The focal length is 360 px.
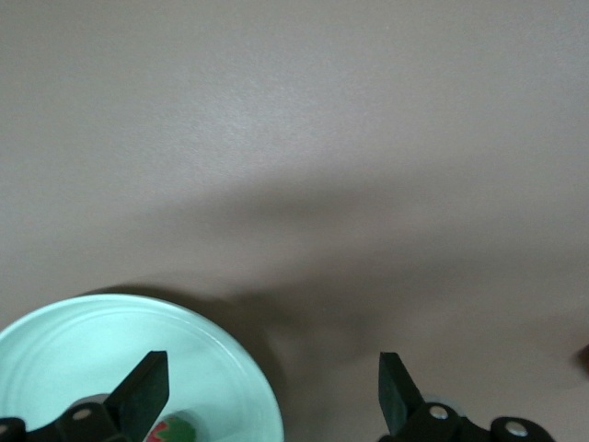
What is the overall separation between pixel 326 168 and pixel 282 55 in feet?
0.237

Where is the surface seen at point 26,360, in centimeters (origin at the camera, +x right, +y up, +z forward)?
(-17.1, -8.5, 22.3)

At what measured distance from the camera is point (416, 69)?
216mm

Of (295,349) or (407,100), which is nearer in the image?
(407,100)

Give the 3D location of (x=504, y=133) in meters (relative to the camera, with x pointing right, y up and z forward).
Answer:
(0.132, 0.058, 0.225)

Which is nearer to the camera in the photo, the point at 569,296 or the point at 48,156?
the point at 48,156

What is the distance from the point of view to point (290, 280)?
0.234 meters

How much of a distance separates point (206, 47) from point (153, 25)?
0.107 ft

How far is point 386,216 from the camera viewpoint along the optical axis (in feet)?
0.755

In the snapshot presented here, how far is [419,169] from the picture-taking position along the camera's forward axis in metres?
0.226

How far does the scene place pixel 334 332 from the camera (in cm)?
24.1

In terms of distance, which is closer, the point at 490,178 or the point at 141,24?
the point at 141,24

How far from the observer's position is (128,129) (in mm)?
214

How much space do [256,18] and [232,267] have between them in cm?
15.1

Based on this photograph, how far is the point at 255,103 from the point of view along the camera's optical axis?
215mm

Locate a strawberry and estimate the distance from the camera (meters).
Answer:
[172, 428], 0.230 meters

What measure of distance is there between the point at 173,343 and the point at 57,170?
129mm

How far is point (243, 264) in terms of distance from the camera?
0.231 metres
